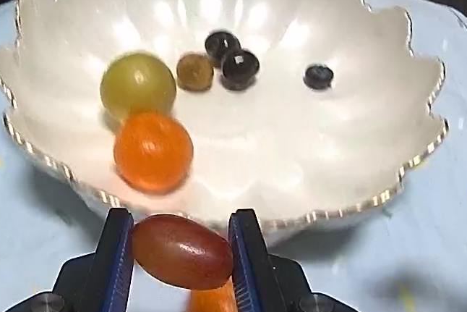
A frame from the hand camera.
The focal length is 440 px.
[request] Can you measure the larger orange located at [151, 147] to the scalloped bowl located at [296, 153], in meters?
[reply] I'd say 0.098m.
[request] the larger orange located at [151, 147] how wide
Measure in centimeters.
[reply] I'd estimate 4.3cm.
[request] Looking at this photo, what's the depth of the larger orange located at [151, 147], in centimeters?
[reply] Estimated at 23.5cm.
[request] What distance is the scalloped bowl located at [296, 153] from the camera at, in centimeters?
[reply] About 27.4cm.
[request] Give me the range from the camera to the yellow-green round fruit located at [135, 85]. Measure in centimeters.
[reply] The camera is 26.0cm from the yellow-green round fruit located at [135, 85].
